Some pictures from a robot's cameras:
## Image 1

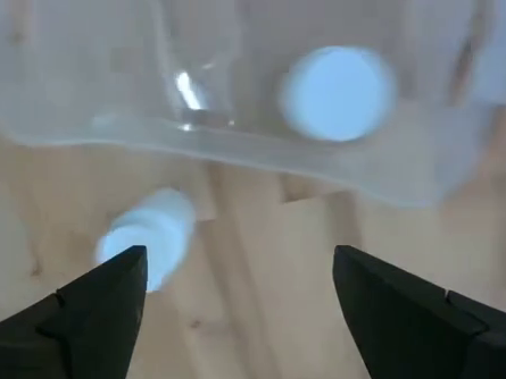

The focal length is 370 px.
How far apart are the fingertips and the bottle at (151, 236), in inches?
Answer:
~3.3 in
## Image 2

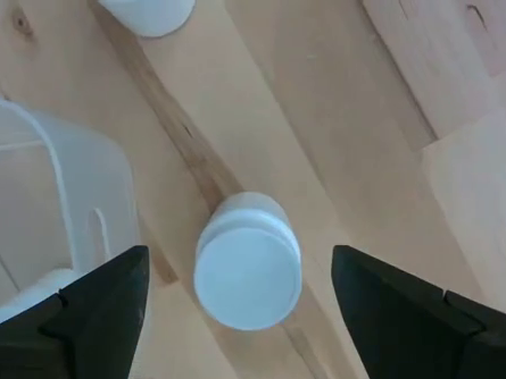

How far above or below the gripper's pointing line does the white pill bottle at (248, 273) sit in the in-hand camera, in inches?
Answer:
0.6 in down
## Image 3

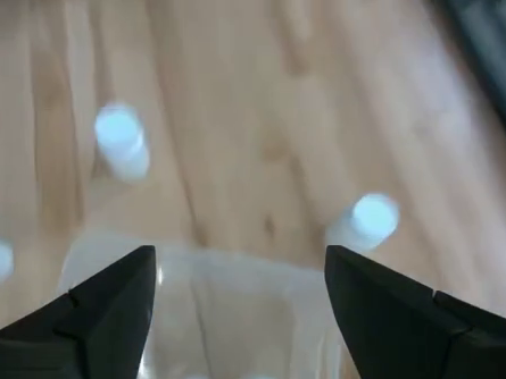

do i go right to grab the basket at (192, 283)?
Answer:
No
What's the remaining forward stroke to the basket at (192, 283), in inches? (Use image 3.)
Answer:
~7.7 in
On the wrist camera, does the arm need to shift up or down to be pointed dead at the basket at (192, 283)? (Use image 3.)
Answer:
Down
